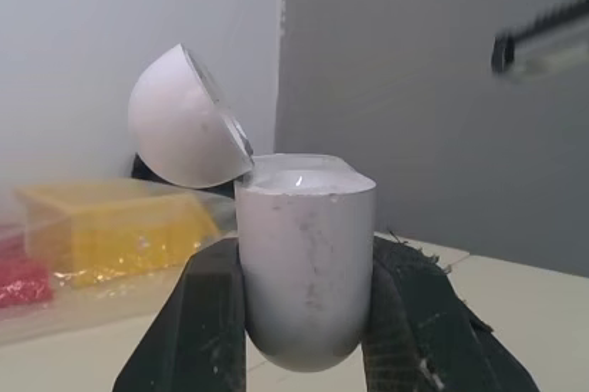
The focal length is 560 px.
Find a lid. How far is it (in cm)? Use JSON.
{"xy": [191, 142], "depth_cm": 7.8}
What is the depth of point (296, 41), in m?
0.91
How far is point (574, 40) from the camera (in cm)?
12.6
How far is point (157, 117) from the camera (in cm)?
7.8
